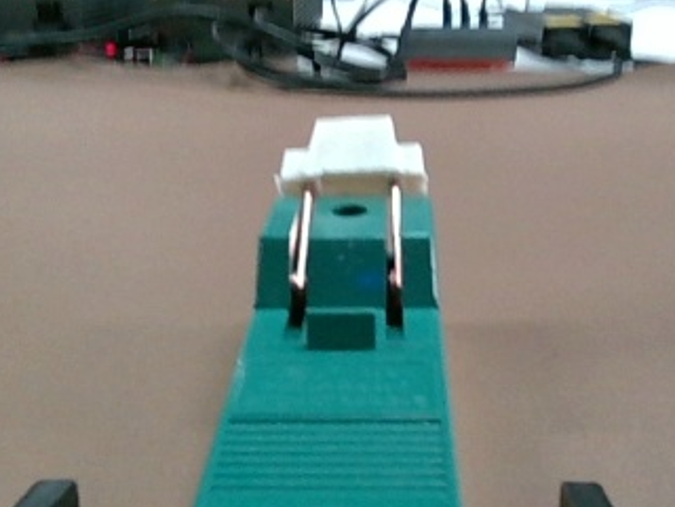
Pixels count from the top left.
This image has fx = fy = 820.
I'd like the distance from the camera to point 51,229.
The depth is 12.9 in.

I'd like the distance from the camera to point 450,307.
The depth is 10.1 in.

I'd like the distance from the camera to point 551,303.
The depth is 10.1 in.

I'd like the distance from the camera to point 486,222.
The depth is 12.8 in.

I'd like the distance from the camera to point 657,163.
The depth is 15.4 in.

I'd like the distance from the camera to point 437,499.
The depth is 5.2 in.

